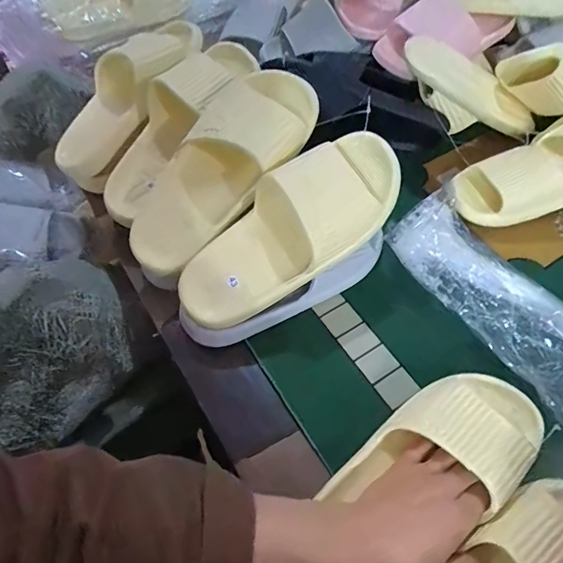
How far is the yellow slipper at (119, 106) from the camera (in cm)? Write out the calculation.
Edges: (179, 19), (69, 177)
Actual span parallel to the image plane ≈ 24.3 cm
Apparent span = √((179 - 69)² + (177 - 19)²) = 193 px
Focal length ≈ 430 px
Depth = focal length · actual span / apparent span = 430 · 24.3 / 193 = 54.1 cm
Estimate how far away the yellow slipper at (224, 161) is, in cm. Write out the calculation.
Edges: (301, 77), (135, 256)
Actual span parallel to the image plane ≈ 25.9 cm
Apparent span = √((301 - 135)² + (256 - 77)²) = 244 px
Depth = focal length · actual span / apparent span = 430 · 25.9 / 244 = 45.6 cm
